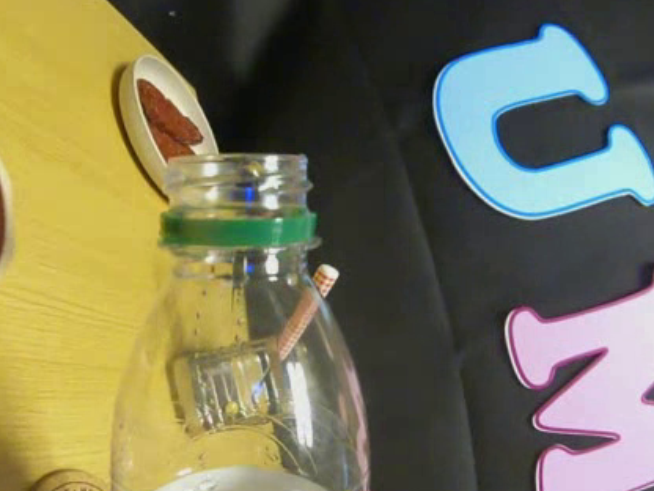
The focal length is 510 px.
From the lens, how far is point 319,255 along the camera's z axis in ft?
2.283

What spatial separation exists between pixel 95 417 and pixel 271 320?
27.1 centimetres

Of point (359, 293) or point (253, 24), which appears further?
point (253, 24)

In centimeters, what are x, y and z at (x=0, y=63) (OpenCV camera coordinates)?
(-25.2, -17.8, 33.1)

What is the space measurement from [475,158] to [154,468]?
2.254ft

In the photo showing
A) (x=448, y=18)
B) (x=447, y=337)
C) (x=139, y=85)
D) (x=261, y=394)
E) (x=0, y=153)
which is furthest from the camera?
(x=448, y=18)

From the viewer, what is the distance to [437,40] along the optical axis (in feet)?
2.468

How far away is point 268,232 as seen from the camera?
85 mm

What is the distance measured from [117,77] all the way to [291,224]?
57.8 centimetres

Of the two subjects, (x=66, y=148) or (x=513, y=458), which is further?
(x=513, y=458)

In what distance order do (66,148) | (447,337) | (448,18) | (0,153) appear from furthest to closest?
(448,18), (447,337), (66,148), (0,153)

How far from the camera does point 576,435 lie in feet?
1.924

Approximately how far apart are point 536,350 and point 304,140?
463 mm

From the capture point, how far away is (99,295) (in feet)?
1.189

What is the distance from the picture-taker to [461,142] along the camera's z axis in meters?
0.705

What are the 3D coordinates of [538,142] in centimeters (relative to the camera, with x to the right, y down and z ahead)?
(30.8, -17.4, 69.0)

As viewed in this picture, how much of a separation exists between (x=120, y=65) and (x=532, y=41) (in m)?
0.621

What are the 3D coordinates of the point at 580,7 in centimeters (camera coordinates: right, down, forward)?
(46.4, -48.8, 73.8)

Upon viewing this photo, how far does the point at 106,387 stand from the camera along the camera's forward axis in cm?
31.9

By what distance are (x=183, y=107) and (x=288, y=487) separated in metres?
0.667

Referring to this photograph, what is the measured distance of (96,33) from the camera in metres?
0.556

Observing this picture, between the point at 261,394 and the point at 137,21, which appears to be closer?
the point at 261,394

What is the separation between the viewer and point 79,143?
41.8 cm
